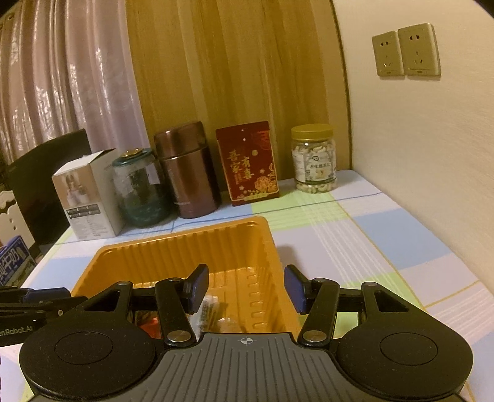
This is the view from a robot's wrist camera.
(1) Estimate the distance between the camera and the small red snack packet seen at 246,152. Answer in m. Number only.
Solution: 0.447
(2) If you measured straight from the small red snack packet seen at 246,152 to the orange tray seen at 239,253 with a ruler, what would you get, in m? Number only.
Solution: 0.217
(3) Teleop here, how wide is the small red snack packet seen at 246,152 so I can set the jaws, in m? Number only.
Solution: 0.103
